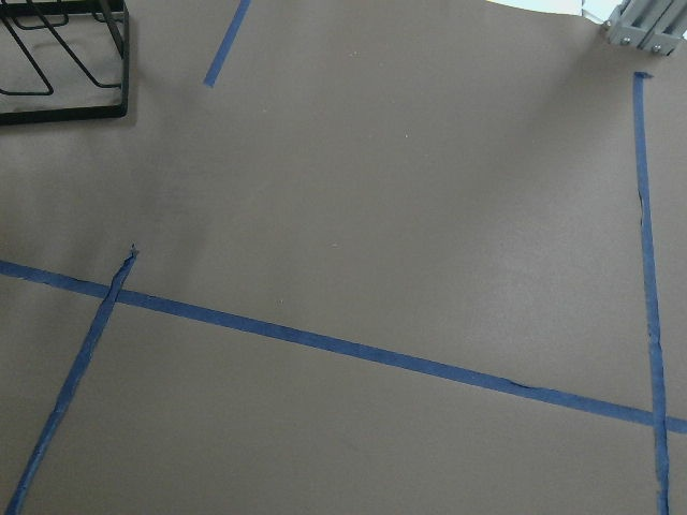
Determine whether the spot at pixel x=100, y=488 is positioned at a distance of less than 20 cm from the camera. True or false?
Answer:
false
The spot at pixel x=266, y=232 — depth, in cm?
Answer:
38.9
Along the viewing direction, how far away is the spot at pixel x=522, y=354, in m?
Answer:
0.363
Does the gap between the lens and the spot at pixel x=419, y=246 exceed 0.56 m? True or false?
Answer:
false
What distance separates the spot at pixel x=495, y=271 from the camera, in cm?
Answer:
39.0
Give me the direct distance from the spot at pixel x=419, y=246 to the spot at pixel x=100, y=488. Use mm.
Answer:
273
